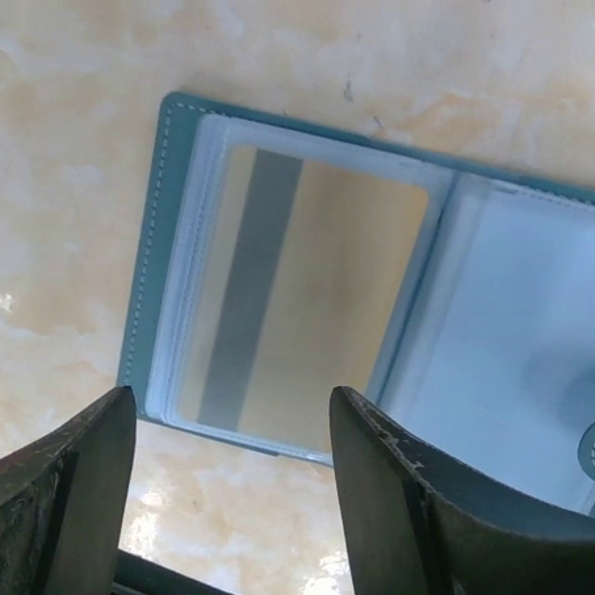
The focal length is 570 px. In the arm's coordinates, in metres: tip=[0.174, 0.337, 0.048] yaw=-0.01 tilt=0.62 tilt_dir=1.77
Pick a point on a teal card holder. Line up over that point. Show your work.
Teal card holder: pixel (515, 298)
Where the gripper would land: (249, 357)
Gap right in the picture ≈ 0.075 m
Gap up in the picture ≈ 0.025 m
Picture right, in the arm's axes = (cos(yaw), sin(yaw)) = (cos(-0.01), sin(-0.01)) = (1.000, -0.010)
Picture up, in the arm's axes = (-sin(yaw), cos(yaw)) = (0.010, 1.000)
Move = gap right * picture right + gap up * picture up = 0.075 * (1.000, -0.010) + 0.025 * (0.010, 1.000) = (0.075, 0.024) m
New position = tip + move = (0.174, 0.337) + (0.075, 0.024) = (0.249, 0.361) m
Distance to move = sqrt(0.075^2 + 0.024^2) = 0.079 m
Lined up already (within 0.02 m)? 0.079 >= 0.02, so no
